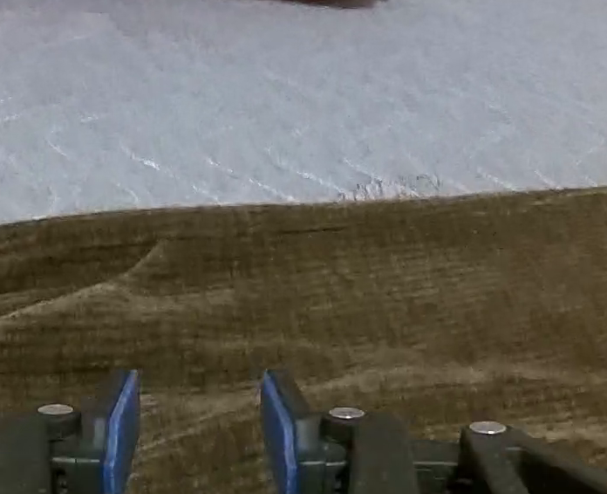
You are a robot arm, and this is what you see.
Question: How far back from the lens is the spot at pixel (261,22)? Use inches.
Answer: 26.4

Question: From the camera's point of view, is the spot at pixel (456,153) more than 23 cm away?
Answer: Yep

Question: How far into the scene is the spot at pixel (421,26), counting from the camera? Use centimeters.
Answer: 73.6

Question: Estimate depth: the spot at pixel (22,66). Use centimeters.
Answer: 52.5

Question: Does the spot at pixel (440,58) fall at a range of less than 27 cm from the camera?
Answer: Nope

